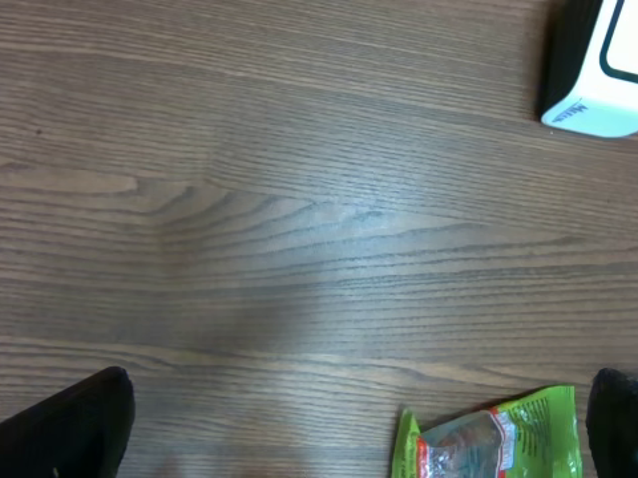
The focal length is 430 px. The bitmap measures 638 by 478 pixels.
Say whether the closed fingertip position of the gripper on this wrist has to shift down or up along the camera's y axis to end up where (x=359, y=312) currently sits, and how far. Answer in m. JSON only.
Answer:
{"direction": "down", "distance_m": 0.025}

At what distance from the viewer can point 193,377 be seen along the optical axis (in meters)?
0.332

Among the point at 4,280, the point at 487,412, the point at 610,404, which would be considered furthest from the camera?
the point at 487,412

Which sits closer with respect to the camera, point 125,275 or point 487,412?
point 125,275

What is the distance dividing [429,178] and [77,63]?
0.280 m

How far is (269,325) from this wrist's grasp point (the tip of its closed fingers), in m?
0.250

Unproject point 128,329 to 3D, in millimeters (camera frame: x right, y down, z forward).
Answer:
(-139, 67, 328)

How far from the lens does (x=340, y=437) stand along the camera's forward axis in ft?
1.126

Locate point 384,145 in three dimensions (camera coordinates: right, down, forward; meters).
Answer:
(0.054, -0.077, 0.351)

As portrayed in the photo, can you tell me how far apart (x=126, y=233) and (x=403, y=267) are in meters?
0.213

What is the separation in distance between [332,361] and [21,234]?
0.801ft

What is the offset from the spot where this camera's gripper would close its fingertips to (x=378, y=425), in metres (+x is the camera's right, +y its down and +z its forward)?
(0.042, 0.118, 0.252)

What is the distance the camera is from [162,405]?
1.081 feet

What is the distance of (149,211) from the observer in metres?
0.331

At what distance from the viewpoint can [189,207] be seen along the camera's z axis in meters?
0.334

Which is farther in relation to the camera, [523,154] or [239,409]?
[523,154]

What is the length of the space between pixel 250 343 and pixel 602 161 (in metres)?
0.348

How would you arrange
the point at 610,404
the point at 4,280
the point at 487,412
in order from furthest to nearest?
the point at 487,412, the point at 4,280, the point at 610,404

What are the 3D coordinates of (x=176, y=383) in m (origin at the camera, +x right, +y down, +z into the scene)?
(-0.106, 0.108, 0.331)

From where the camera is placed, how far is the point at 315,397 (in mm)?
341

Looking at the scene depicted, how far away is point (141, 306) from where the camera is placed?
0.329 meters

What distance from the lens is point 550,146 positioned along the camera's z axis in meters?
0.366

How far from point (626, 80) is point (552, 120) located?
62 millimetres

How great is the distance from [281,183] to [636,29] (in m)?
0.290

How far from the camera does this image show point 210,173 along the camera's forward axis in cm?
33.6

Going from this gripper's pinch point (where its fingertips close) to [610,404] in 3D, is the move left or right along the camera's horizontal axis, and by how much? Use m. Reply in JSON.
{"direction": "right", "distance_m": 0.048}

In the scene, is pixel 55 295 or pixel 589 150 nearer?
pixel 55 295
